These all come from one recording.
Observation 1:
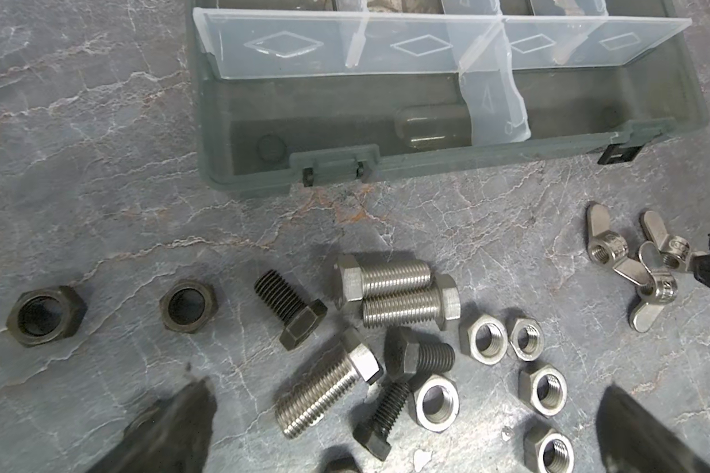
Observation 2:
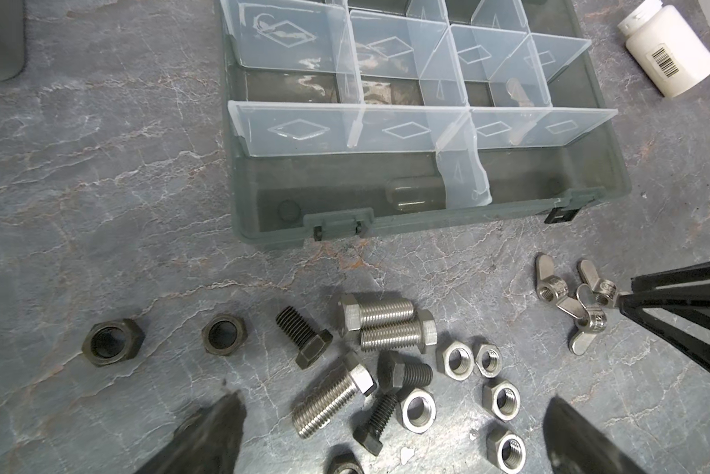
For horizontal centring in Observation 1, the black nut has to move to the right.
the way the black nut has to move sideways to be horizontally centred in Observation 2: right.
